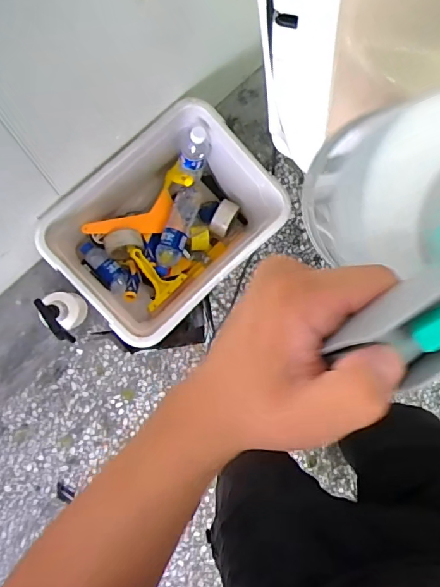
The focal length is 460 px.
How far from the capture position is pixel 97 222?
1017 millimetres

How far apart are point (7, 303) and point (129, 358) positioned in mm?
302

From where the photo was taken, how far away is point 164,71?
0.935 m

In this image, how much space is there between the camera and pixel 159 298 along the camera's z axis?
42.70 inches

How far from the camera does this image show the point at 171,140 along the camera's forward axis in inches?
41.02

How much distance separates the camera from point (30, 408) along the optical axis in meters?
1.069

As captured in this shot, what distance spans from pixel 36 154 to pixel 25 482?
73.5 cm

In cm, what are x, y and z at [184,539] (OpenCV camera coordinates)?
(-8.7, 61.0, 114.8)

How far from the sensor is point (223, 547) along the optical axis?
1.896 feet

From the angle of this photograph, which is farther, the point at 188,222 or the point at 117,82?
the point at 188,222

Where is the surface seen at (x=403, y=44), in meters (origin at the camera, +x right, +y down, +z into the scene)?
(0.152, -0.205, 0.381)

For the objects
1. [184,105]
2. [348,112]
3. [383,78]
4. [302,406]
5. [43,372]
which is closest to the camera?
[302,406]

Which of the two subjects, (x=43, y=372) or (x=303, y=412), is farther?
(x=43, y=372)

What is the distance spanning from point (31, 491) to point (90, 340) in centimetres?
37.8

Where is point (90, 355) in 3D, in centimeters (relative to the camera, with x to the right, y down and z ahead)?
(-30.4, 14.5, 108.8)

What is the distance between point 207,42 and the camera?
37.98 inches

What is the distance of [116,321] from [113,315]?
0.50 inches

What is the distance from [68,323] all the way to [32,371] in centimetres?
17.7

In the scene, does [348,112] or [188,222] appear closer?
[348,112]

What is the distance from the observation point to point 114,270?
104.2 centimetres

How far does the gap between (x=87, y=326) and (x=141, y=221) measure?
0.888 feet

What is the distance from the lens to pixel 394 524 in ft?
1.436

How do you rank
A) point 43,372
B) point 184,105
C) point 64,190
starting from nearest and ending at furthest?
point 64,190 → point 184,105 → point 43,372
